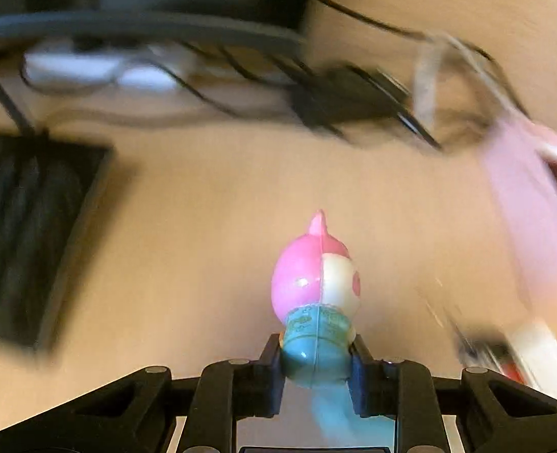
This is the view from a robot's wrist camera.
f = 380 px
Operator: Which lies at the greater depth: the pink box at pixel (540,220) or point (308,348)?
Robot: The pink box at pixel (540,220)
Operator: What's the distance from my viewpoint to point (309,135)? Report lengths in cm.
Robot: About 29.1 centimetres
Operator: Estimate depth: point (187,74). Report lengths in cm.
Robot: About 31.7 centimetres
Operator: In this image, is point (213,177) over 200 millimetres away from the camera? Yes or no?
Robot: Yes
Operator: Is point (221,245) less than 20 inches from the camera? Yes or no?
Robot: Yes
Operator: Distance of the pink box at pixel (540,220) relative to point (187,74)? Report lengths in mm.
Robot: About 315 millimetres
